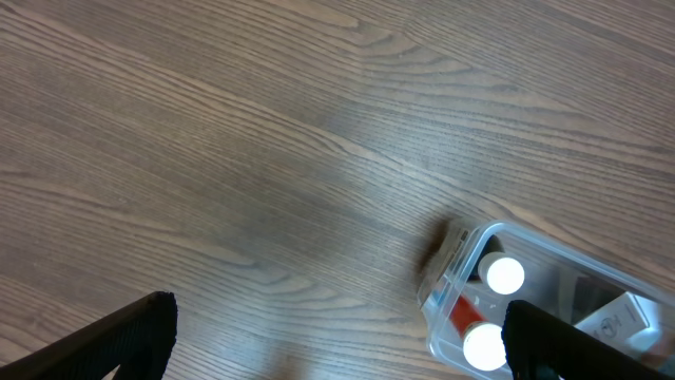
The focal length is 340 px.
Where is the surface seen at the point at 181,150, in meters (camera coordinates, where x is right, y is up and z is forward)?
(-0.170, 0.044, 0.368)

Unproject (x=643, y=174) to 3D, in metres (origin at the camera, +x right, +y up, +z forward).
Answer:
(0.339, 0.019, 0.377)

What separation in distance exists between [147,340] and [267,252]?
0.300m

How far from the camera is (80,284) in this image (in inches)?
14.88

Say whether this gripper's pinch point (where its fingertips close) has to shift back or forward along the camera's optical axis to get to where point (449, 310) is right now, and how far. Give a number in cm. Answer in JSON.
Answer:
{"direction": "forward", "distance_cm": 19.0}

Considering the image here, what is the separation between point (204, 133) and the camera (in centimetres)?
36.7

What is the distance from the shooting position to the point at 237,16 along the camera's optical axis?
0.359 meters

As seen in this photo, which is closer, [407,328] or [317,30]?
[317,30]

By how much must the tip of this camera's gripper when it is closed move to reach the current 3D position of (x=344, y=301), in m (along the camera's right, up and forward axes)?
(0.006, -0.089, 0.288)

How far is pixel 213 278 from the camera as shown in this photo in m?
0.379

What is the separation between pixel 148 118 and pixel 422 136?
29.6 centimetres

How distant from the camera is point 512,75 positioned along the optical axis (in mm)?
367

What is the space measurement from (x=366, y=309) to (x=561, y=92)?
32.0cm

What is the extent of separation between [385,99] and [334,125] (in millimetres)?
61

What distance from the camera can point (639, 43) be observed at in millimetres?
366

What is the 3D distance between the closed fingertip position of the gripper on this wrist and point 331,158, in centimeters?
28.4

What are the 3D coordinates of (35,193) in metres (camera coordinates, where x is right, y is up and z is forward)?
(-0.332, -0.003, 0.370)

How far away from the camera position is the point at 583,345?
0.067 meters

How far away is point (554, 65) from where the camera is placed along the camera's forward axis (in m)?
0.367

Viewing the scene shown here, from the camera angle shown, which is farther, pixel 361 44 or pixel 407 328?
pixel 407 328

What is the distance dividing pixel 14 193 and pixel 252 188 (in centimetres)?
26.0

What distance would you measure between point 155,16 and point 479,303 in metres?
0.466

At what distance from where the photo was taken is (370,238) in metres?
0.378

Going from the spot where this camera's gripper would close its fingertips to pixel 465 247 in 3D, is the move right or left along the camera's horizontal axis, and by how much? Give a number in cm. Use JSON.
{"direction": "right", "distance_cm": 10.9}
